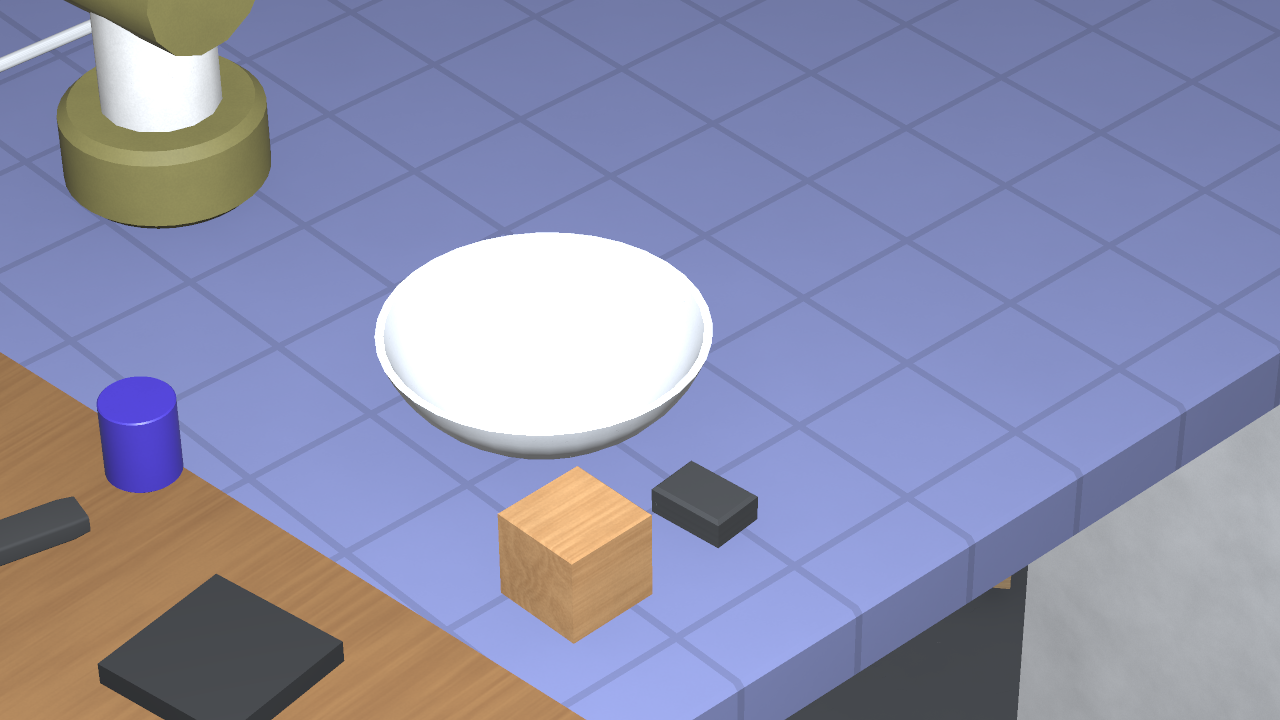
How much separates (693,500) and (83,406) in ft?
0.739

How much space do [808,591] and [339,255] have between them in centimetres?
25.5

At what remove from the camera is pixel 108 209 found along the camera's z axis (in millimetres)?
1395

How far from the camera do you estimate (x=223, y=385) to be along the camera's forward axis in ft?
4.340

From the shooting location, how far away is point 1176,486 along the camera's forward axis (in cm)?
219.5

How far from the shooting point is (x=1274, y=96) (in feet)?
4.806

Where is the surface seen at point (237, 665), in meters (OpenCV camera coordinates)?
(-0.129, 0.098, 1.192)

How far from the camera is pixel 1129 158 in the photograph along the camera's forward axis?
143.1cm

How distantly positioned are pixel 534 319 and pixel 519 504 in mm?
138

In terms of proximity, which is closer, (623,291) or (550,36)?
(623,291)

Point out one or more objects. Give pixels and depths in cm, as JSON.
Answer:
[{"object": "tile", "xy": [221, 658], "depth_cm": 119.5}, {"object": "bowl", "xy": [544, 343], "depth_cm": 133.4}]

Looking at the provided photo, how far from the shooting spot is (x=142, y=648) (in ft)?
3.933

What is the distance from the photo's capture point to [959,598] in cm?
126.3

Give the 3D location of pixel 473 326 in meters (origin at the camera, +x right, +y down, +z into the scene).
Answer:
(-0.059, -0.012, 1.331)

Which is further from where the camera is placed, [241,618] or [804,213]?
[804,213]

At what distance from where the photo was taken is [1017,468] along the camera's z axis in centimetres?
128.2

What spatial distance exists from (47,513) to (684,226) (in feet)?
0.914
